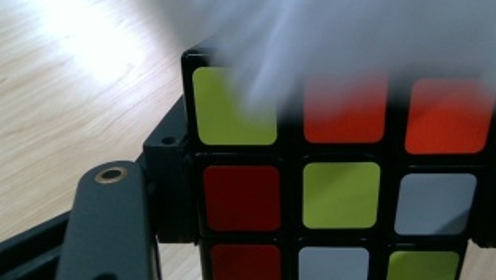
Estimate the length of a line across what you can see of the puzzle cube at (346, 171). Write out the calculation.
True size ≈ 6.2 cm
Edges: (191, 171), (487, 171)
Size in pixels = 487 - 191 = 296 px
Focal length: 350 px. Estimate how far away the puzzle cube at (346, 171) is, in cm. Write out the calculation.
Depth = focal length * true size / size in pixels = 350 * 6.2 / 296 = 7.3 cm
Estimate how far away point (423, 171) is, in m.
0.071
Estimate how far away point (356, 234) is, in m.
0.075
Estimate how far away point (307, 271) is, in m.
0.078
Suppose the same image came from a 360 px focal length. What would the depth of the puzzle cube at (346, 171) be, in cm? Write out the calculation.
Depth = focal length * true size / size in pixels = 360 * 6.2 / 296 = 7.5 cm
